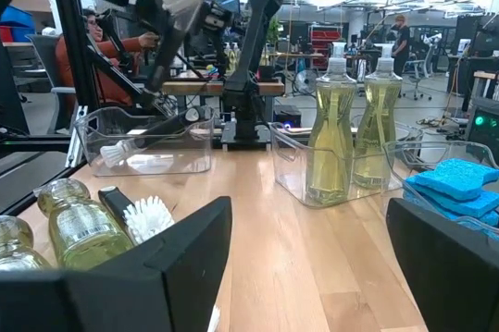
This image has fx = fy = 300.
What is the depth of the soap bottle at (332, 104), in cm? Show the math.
Actual span ~ 25.7 cm
Opposite edges: (326, 205), (337, 42)
Apparent span = sqrt((337 - 326)**2 + (205 - 42)**2) = 163 px
Distance = focal length * actual span / apparent span = 300 * 25.7 / 163 = 47.3 cm
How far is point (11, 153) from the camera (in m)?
0.751
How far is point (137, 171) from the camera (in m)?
0.610
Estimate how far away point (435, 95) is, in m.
4.186
